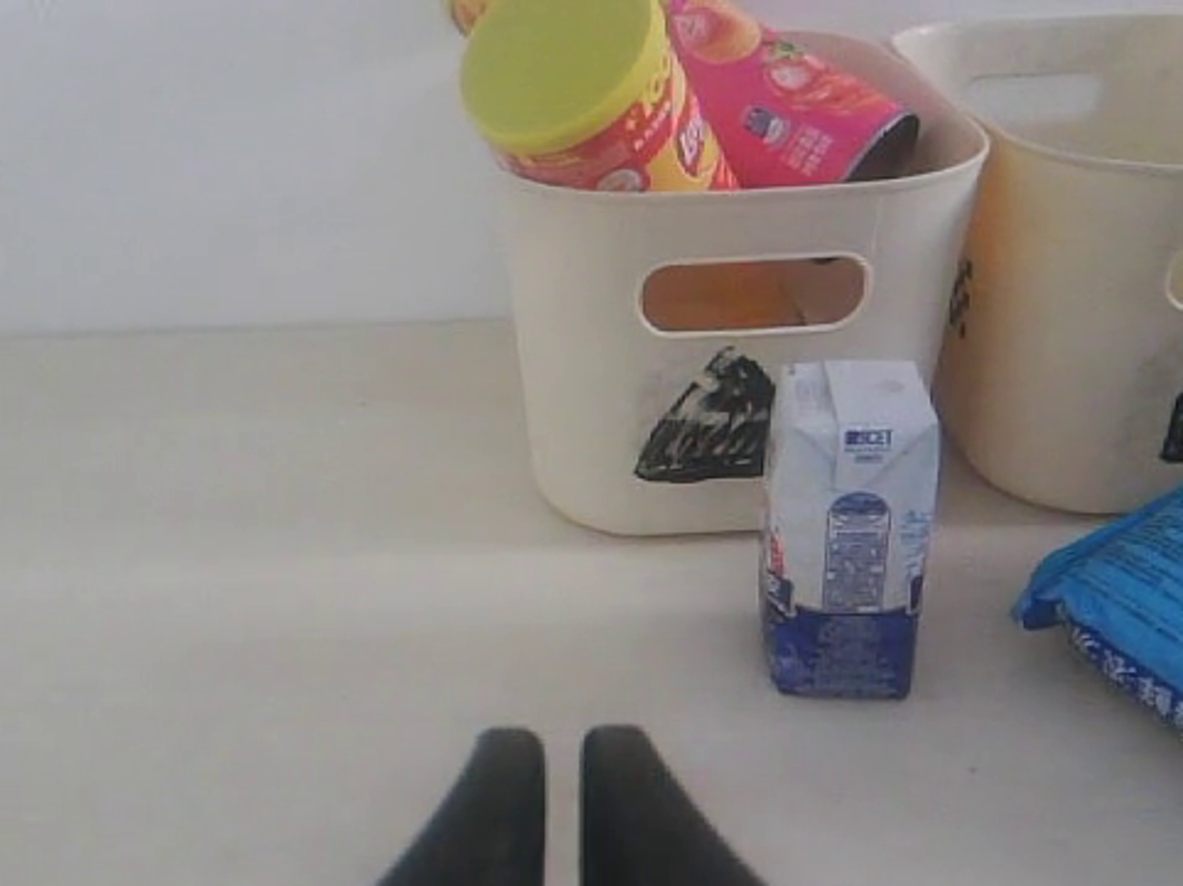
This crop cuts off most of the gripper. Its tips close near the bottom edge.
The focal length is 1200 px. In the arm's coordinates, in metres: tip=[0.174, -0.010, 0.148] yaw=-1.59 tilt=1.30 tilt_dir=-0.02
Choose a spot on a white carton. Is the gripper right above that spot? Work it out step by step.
White carton: at (852, 435)
Spot straight below the gripper: below the picture
Error right in the picture ≈ 0.079 m
Error up in the picture ≈ 0.218 m
Picture right, in the arm's axes = (cos(yaw), sin(yaw)) = (cos(-1.59), sin(-1.59)) = (-0.019, -1.000)
Picture up, in the arm's axes = (-sin(yaw), cos(yaw)) = (1.000, -0.019)
Move = error right · picture right + error up · picture up = 0.079 · (-0.019, -1.000) + 0.218 · (1.000, -0.019) = (0.216, -0.083) m
Goal = tip + move = (0.174, -0.010) + (0.216, -0.083) = (0.390, -0.093) m
Distance to move = √(0.216² + (-0.083)²) = 0.231 m
Lined up (within 0.02 m)? 0.231 ≥ 0.02, so no
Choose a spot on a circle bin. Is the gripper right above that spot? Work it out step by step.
Circle bin: at (651, 403)
Spot straight below the gripper: below the picture
Error right in the picture ≈ 0.028 m
Error up in the picture ≈ 0.310 m
Picture right, in the arm's axes = (cos(yaw), sin(yaw)) = (cos(-1.59), sin(-1.59)) = (-0.019, -1.000)
Picture up, in the arm's axes = (-sin(yaw), cos(yaw)) = (1.000, -0.019)
Move = error right · picture right + error up · picture up = 0.028 · (-0.019, -1.000) + 0.310 · (1.000, -0.019) = (0.309, -0.034) m
Goal = tip + move = (0.174, -0.010) + (0.309, -0.034) = (0.483, -0.044) m
Distance to move = √(0.309² + (-0.034)²) = 0.311 m
Lined up (within 0.02 m)? 0.311 ≥ 0.02, so no
